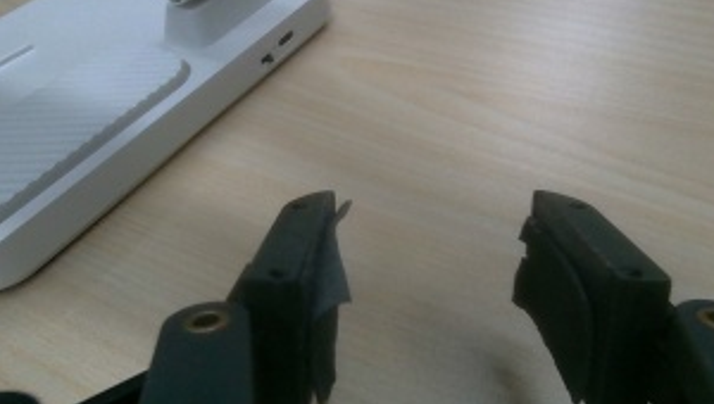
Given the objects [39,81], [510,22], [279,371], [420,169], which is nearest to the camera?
[279,371]

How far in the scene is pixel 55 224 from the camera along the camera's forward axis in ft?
0.487

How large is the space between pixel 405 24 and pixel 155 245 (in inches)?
5.30

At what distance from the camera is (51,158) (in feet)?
0.509

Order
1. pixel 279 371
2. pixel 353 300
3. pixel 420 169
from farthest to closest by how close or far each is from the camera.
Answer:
pixel 420 169, pixel 353 300, pixel 279 371

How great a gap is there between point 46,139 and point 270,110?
0.070 metres

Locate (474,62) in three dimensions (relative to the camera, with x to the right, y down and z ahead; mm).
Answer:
(46, -54, 197)

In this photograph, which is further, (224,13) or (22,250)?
(224,13)

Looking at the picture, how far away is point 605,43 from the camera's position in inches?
7.78

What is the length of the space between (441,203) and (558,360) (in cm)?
7.7

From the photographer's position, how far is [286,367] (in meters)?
0.072

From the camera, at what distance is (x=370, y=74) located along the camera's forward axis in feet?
0.650

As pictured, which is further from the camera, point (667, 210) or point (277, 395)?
point (667, 210)

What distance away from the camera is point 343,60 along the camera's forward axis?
8.10 inches

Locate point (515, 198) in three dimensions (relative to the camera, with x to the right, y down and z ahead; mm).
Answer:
(48, -1, 153)

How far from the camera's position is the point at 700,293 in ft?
0.419

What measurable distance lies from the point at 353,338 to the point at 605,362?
0.071 m

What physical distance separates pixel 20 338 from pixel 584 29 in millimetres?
220

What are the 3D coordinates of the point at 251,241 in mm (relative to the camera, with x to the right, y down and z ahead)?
(-30, 11, 153)

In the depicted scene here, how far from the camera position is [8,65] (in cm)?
20.1

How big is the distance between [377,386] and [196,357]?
0.070 metres

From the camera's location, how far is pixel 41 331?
14.1 cm

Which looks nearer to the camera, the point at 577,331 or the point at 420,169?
the point at 577,331
